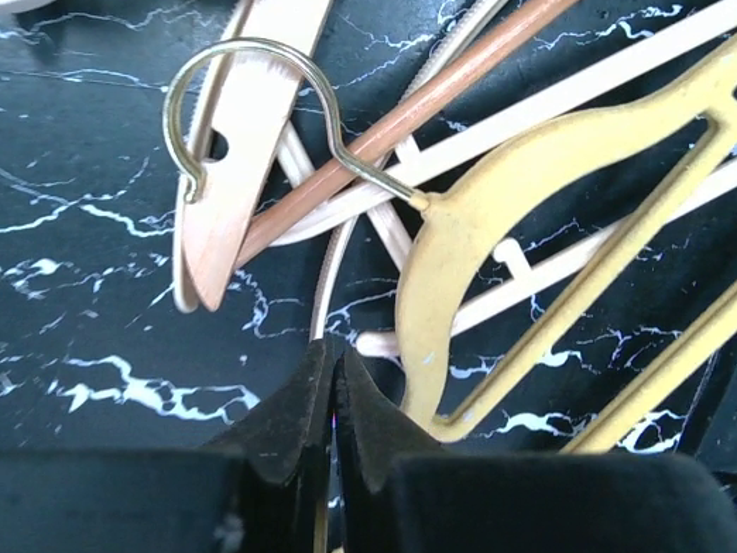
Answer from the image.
the depth at point <174, 24> (inches)? No need to be exact. Digits only. 7
What's the range from the camera to point <127, 301> (inches)? No need to be exact. Digits only. 8
Please tell me the depth of point <504, 3> as seen from the camera. I need it in inches. No need to be exact. Digits only. 7
Checking: how far is point <645, 309> from my camera right now (inches)? No need to be exact. Digits only. 9
How far from the camera would you say point <576, 294> is (inches)? No need to be exact. Digits only. 8
Which is nearer to us in this shot, point <112, 439> or point <355, 405>? point <355, 405>
